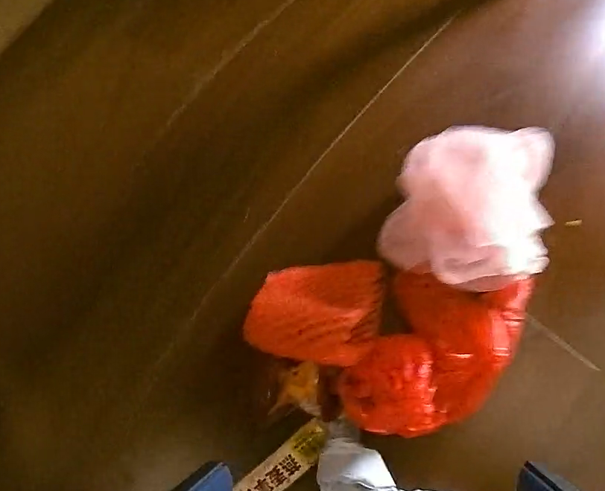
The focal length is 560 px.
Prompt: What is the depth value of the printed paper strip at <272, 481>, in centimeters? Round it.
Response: 41 cm

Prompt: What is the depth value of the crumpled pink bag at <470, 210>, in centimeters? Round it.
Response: 33 cm

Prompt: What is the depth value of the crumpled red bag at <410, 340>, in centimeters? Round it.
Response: 36 cm

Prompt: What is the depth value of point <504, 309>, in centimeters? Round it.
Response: 35 cm

